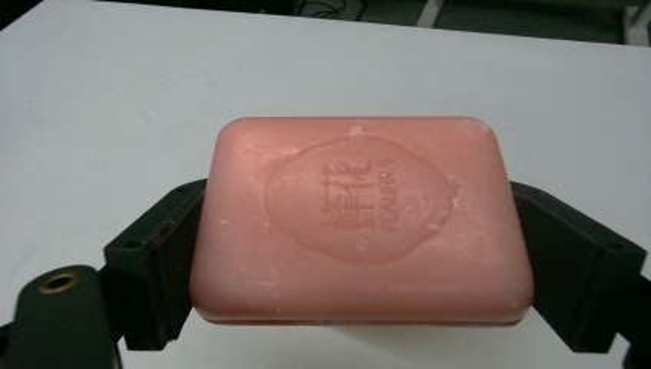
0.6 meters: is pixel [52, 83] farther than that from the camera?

no

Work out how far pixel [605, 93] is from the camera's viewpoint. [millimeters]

265

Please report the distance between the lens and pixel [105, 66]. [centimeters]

37.7

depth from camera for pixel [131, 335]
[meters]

0.067

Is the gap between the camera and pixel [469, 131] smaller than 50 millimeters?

no

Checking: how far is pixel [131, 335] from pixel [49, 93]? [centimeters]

41.6

